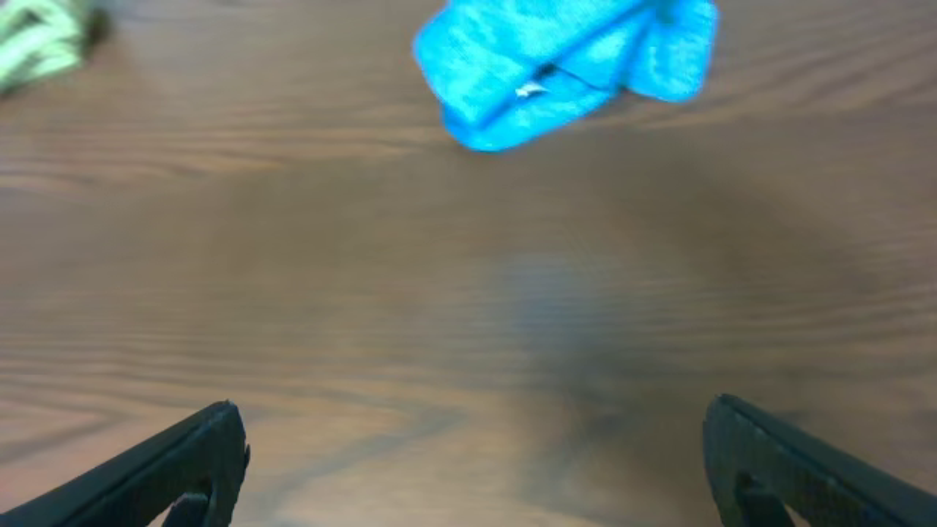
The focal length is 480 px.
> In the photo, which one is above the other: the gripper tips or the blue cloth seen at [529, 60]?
The blue cloth seen at [529, 60].
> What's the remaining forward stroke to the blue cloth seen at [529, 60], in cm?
Approx. 24.8cm.
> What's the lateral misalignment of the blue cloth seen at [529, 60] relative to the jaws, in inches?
Right 1.5in.
